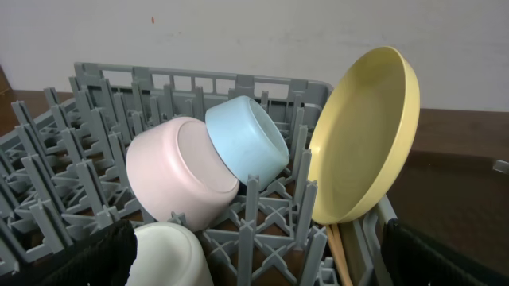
| the pink bowl at x=179, y=171 distance (gripper tips) | 14.5 cm. |
| sideways move to the white cup at x=172, y=254 | 4.7 cm left. |
| the chopsticks at x=338, y=254 gripper-relative location | 7.8 cm right, then 13.0 cm down, then 10.2 cm forward. |
| the blue bowl at x=247, y=139 horizontal offset from tool tip | 0.9 cm left. |
| the plate at x=362, y=136 lateral side | Right. |
